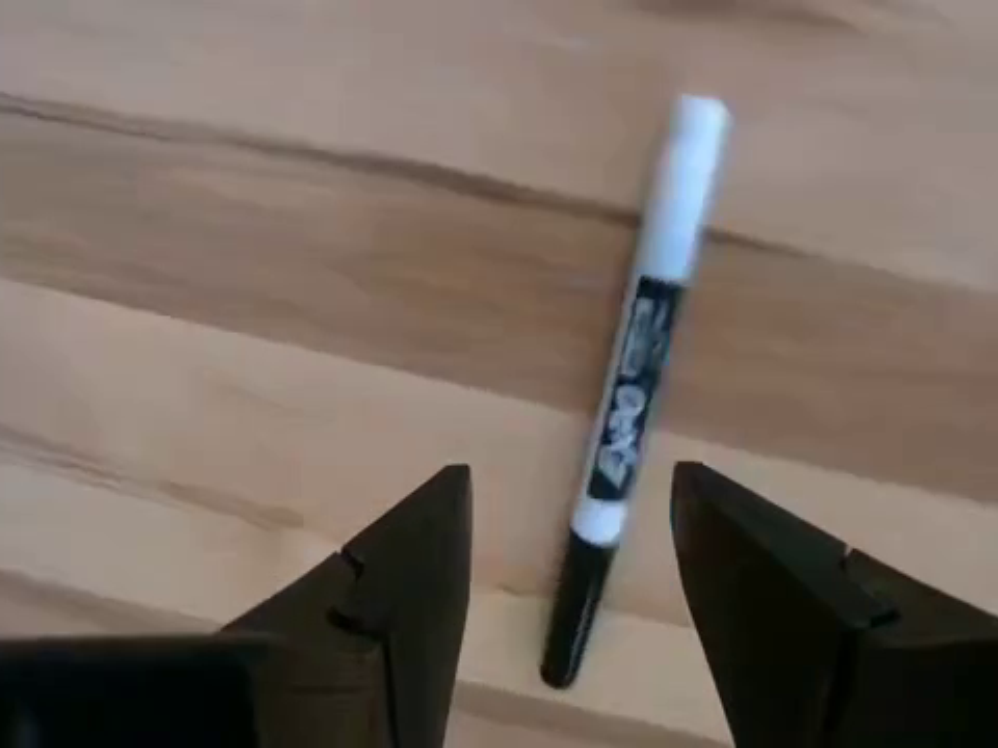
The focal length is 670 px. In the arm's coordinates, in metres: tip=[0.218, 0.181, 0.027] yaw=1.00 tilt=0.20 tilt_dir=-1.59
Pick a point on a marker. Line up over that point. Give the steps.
Marker: at (695, 148)
Where the gripper would land: (594, 385)
Offset right in the image ≈ 0.016 m
Offset up in the image ≈ 0.048 m
Image right, in the arm's axes = (cos(yaw), sin(yaw)) = (cos(1.00), sin(1.00)) = (0.540, 0.841)
Image up, in the arm's axes = (-sin(yaw), cos(yaw)) = (-0.841, 0.540)
Move = offset right × image right + offset up × image up = 0.016 × (0.540, 0.841) + 0.048 × (-0.841, 0.540) = (-0.032, 0.039) m
New position = tip + move = (0.218, 0.181) + (-0.032, 0.039) = (0.186, 0.220) m
Length of the move = √((-0.032)² + 0.039²) = 0.050 m
Already lined up (within 0.02 m)? 0.050 ≥ 0.02, so no
